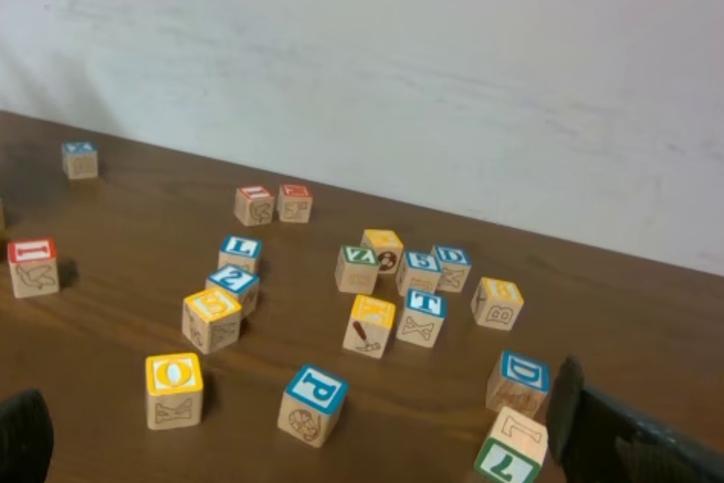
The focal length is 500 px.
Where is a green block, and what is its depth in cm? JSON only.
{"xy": [503, 463], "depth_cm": 28.4}
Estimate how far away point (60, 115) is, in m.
0.65
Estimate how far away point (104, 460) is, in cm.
26.0
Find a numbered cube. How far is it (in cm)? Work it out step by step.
Location: (312, 399)
Opposite edges: (296, 436), (327, 373)
Span in the image = √((327 − 296)² + (436 − 373)²) = 70 px
Physical span ≈ 4.1 cm
Depth = focal length × physical span / span in the image = 500 × 4.1 / 70 = 29.3 cm
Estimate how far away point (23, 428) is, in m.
0.08
